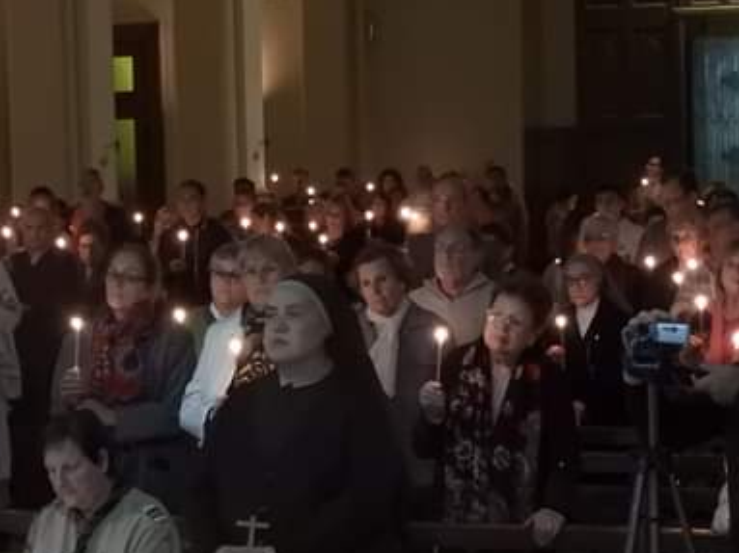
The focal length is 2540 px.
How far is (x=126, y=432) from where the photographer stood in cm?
956

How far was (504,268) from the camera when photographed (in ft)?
38.8

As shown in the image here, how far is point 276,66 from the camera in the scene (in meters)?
29.0

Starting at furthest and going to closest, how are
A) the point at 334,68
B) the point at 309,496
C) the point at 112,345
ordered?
the point at 334,68
the point at 112,345
the point at 309,496

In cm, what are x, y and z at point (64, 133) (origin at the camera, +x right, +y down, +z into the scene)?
(-239, -112, 1995)

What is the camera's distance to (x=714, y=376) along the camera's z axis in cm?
626

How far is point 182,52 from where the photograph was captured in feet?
74.9

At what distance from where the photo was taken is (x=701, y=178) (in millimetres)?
27690

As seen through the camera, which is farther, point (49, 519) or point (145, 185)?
point (145, 185)

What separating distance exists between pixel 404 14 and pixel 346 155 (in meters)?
1.74

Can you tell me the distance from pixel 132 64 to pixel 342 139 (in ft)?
8.80

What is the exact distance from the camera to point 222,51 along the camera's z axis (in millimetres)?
22743

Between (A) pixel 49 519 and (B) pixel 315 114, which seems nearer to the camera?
(A) pixel 49 519

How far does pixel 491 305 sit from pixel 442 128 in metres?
19.4

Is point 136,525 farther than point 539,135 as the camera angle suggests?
No

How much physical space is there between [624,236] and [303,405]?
987 cm

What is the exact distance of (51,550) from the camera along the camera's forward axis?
7585 mm

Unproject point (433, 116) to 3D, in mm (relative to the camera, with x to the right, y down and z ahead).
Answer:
(702, -1764, 28032)

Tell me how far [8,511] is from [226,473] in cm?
218

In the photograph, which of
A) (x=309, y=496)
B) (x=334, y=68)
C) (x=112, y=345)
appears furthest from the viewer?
(x=334, y=68)

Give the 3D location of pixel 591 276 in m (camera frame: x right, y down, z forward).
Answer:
(0.94, 0.00, 10.82)

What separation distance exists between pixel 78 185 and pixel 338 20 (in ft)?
25.7

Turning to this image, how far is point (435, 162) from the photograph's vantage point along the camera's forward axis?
92.1 feet
